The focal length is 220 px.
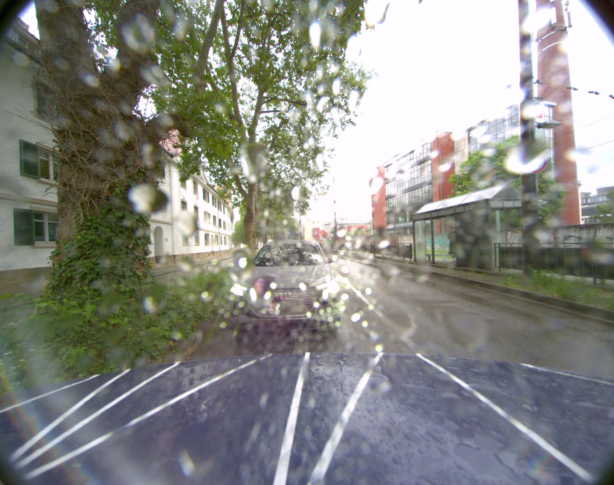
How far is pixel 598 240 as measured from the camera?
1116 cm

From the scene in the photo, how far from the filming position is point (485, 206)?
772 centimetres

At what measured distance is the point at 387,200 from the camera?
4595 centimetres

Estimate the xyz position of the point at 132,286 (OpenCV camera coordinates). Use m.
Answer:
(-2.64, 0.63, 3.24)

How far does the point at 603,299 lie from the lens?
4753 millimetres

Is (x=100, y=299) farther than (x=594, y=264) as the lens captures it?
No

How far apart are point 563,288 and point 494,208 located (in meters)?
3.86

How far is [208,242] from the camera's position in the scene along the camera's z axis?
99.2ft

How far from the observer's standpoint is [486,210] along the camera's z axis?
769cm

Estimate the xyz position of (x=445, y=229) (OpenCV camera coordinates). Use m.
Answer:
(6.16, -0.68, 9.68)

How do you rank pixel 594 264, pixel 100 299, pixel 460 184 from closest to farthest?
pixel 100 299
pixel 594 264
pixel 460 184

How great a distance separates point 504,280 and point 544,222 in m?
23.5

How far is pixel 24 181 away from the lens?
9155 millimetres

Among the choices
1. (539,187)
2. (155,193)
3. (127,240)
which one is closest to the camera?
(127,240)

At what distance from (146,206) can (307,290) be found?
3.05 metres

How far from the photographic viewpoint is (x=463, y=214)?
8.62 metres

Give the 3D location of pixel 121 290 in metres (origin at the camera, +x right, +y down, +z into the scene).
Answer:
(-2.70, 0.66, 3.13)

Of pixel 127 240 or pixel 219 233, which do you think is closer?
pixel 127 240

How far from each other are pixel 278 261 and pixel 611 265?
25.3 ft

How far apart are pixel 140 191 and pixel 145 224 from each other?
0.57 meters

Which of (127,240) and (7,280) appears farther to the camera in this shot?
(7,280)

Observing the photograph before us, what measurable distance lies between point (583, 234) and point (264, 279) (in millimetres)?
17690

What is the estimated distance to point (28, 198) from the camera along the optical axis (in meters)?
9.30
